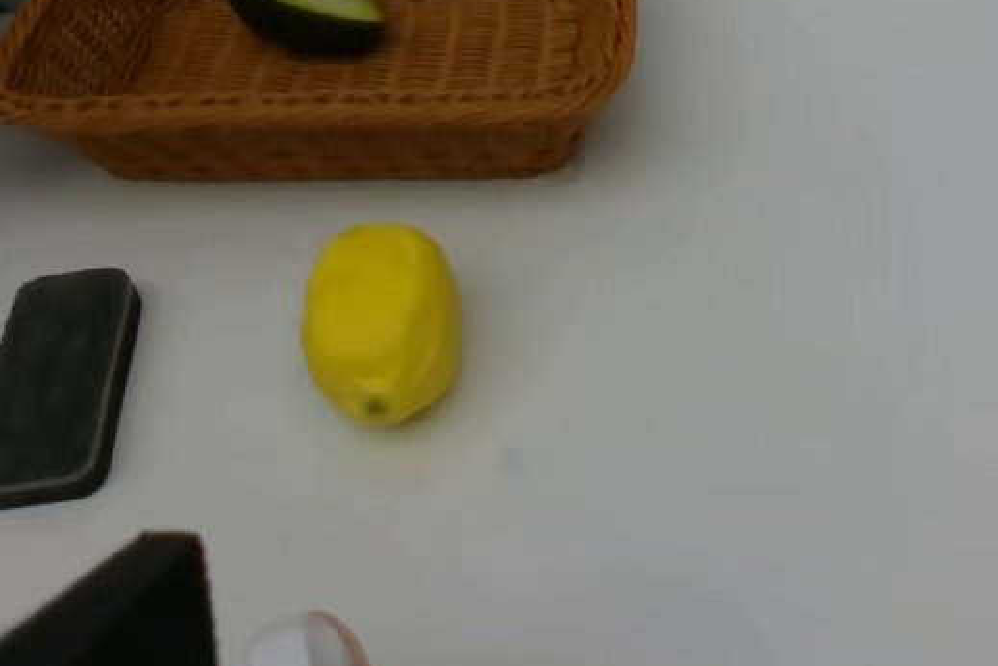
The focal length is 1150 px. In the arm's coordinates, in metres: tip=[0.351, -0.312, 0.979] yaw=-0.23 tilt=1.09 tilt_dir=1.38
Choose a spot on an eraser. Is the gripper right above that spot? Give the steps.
Eraser: pixel (56, 387)
Going straight down, the gripper lands: below the picture
Gap right in the picture ≈ -0.225 m
Gap up in the picture ≈ 0.208 m
Picture right, in the arm's axes = (cos(yaw), sin(yaw)) = (cos(-0.23), sin(-0.23)) = (0.974, -0.228)
Picture up, in the arm's axes = (-sin(yaw), cos(yaw)) = (0.228, 0.974)
Move = gap right × picture right + gap up × picture up = -0.225 × (0.974, -0.228) + 0.208 × (0.228, 0.974) = (-0.172, 0.254) m
New position = tip + move = (0.351, -0.312) + (-0.172, 0.254) = (0.179, -0.058) m
Distance to move = √((-0.172)² + 0.254²) = 0.307 m
Lined up (within 0.02 m)? 0.307 ≥ 0.02, so no
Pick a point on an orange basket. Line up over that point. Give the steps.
Orange basket: pixel (354, 149)
Going straight down, the gripper lands: below the picture
Gap right in the picture ≈ -0.121 m
Gap up in the picture ≈ 0.326 m
Picture right, in the arm's axes = (cos(yaw), sin(yaw)) = (cos(-0.23), sin(-0.23)) = (0.974, -0.228)
Picture up, in the arm's axes = (-sin(yaw), cos(yaw)) = (0.228, 0.974)
Move = gap right × picture right + gap up × picture up = -0.121 × (0.974, -0.228) + 0.326 × (0.228, 0.974) = (-0.044, 0.345) m
New position = tip + move = (0.351, -0.312) + (-0.044, 0.345) = (0.307, 0.033) m
Distance to move = √((-0.044)² + 0.345²) = 0.348 m
Lined up before the move (within 0.02 m)? 0.348 ≥ 0.02, so no
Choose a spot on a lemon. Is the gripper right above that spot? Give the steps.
Lemon: pixel (381, 322)
Going straight down, the gripper lands: below the picture
Gap right in the picture ≈ -0.091 m
Gap up in the picture ≈ 0.207 m
Picture right, in the arm's axes = (cos(yaw), sin(yaw)) = (cos(-0.23), sin(-0.23)) = (0.974, -0.228)
Picture up, in the arm's axes = (-sin(yaw), cos(yaw)) = (0.228, 0.974)
Move = gap right × picture right + gap up × picture up = -0.091 × (0.974, -0.228) + 0.207 × (0.228, 0.974) = (-0.041, 0.222) m
New position = tip + move = (0.351, -0.312) + (-0.041, 0.222) = (0.310, -0.090) m
Distance to move = √((-0.041)² + 0.222²) = 0.226 m
Lined up (within 0.02 m)? 0.226 ≥ 0.02, so no
